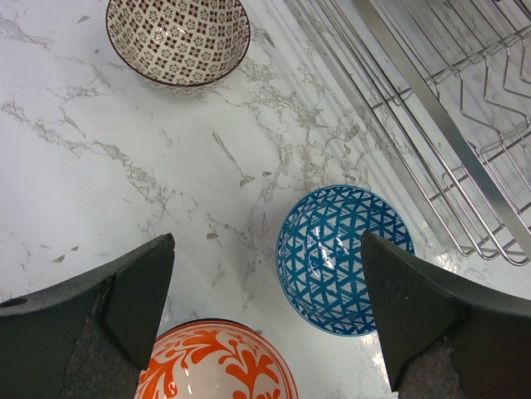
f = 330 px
| remaining stroke from the fingertips to the blue lattice bowl at (321, 278) | 2.1 inches |
| sensor-to-orange-patterned bowl at (205, 359) distance | 9.5 inches |
| the dish rack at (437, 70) horizontal side vs hand | right |
| the orange-patterned bowl at (205, 359) side relative to gripper (left/right) | left |
| the dish rack offset from the jaw tips along pointing direction | 11.4 inches |
